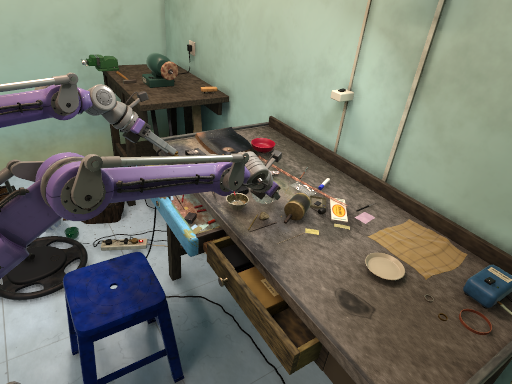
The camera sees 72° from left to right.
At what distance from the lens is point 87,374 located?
1130mm

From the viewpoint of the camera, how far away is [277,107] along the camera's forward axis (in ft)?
5.534

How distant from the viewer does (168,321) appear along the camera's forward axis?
4.042ft

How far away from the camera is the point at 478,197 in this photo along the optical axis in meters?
0.999

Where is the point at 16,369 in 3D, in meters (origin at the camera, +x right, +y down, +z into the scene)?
(-0.926, 0.686, 1.371)

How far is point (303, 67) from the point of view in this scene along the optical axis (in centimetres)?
147.7

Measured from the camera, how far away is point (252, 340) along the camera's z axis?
156.6 centimetres

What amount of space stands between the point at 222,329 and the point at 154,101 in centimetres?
117.2

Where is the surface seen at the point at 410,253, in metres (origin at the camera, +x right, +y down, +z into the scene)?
(0.428, 0.171, 0.983)

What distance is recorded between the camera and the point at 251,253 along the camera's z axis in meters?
0.931

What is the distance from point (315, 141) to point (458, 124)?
22.78 inches

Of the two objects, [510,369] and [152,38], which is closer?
[510,369]

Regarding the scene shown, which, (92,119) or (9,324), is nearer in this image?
(9,324)

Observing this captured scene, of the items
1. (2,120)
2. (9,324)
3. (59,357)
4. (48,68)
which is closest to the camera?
(2,120)

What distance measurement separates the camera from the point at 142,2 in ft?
8.021

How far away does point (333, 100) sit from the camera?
1377 mm

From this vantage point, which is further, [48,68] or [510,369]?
[48,68]

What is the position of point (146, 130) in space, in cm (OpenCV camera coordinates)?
(-30.5, -17.1, 98.9)

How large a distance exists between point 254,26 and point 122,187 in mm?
1349

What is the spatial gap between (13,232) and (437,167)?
1.082 metres

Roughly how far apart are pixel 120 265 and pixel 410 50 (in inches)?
47.31

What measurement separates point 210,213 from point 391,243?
1.783 feet

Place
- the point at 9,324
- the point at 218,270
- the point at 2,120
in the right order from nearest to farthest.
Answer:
the point at 2,120
the point at 218,270
the point at 9,324
